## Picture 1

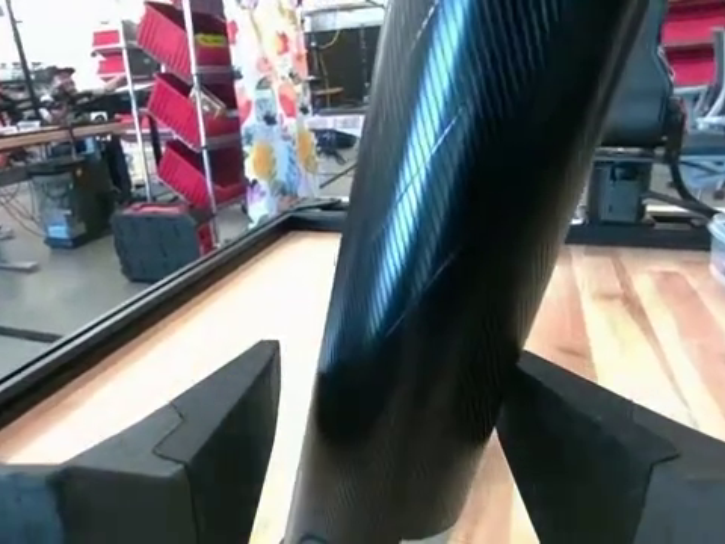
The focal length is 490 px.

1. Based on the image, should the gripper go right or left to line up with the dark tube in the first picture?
Right.
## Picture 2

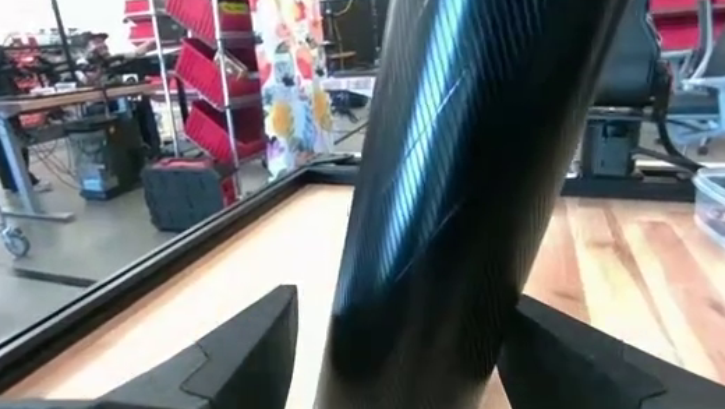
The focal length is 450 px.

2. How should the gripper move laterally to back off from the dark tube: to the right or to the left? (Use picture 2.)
Left.
